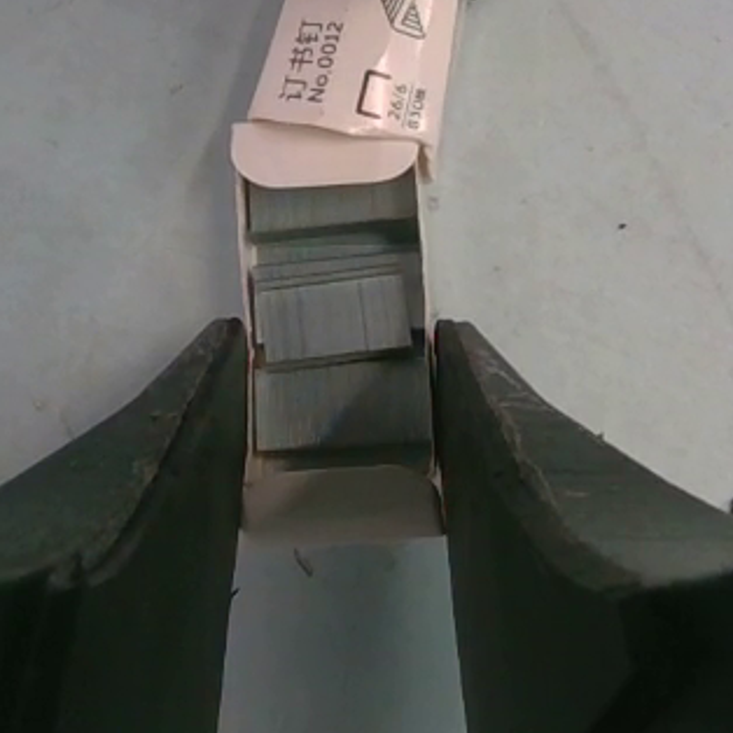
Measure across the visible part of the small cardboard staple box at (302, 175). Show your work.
Physical size ≈ 2.7 cm
Edges: (240, 173), (419, 180)
Size in pixels = √((419 - 240)² + (180 - 173)²) = 179 px
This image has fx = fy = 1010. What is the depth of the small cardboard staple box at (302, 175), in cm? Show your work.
Depth = focal length · physical size / size in pixels = 1010 · 2.7 / 179 = 15.2 cm
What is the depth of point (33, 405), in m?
0.161
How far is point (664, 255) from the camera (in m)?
0.158
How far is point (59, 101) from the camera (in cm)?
17.7
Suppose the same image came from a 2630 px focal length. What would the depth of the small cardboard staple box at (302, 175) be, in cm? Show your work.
Depth = focal length · physical size / size in pixels = 2630 · 2.7 / 179 = 39.7 cm
